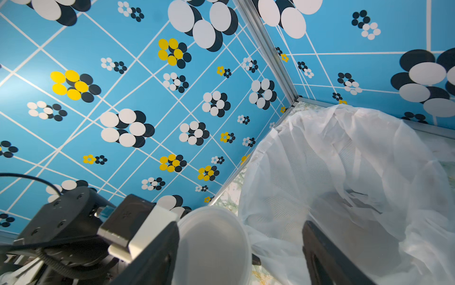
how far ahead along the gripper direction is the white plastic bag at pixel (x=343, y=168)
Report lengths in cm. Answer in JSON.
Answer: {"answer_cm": 20.7}
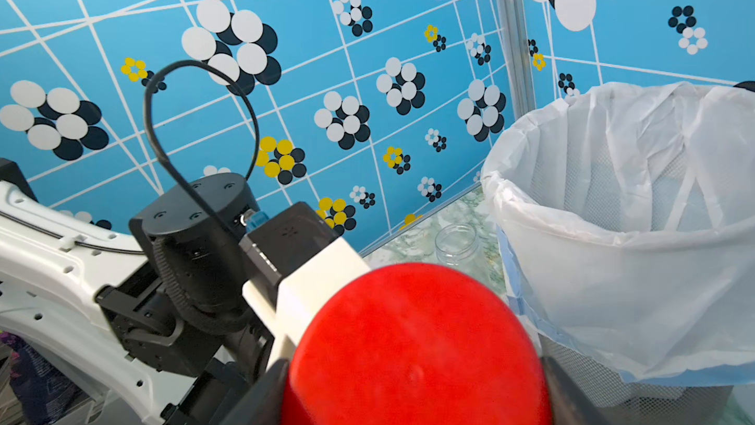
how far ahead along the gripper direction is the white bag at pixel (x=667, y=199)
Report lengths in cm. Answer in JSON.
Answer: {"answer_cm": 27.6}
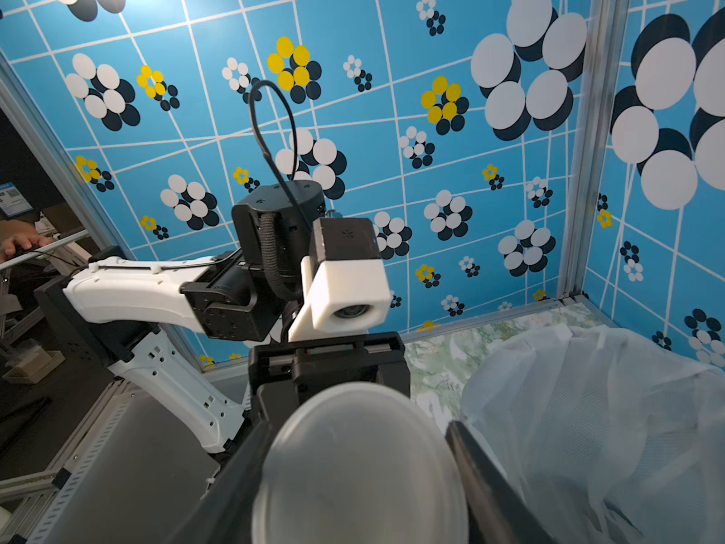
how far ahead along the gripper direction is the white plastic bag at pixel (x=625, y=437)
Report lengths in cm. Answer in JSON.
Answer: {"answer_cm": 16.5}
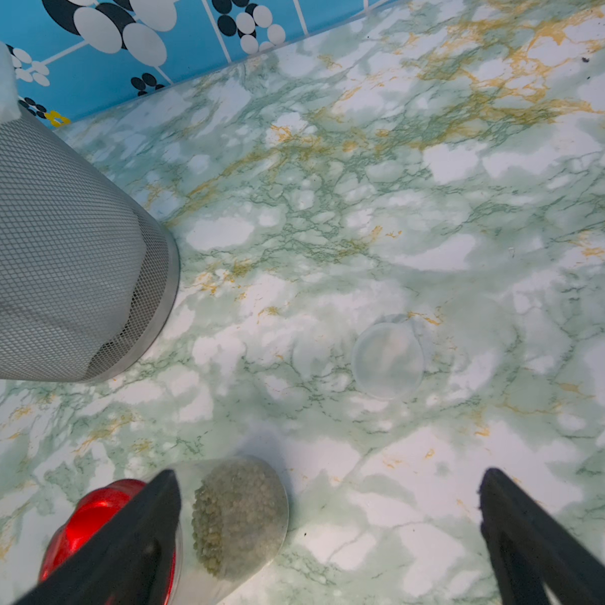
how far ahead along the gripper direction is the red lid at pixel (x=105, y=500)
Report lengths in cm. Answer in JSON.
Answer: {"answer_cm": 3.3}
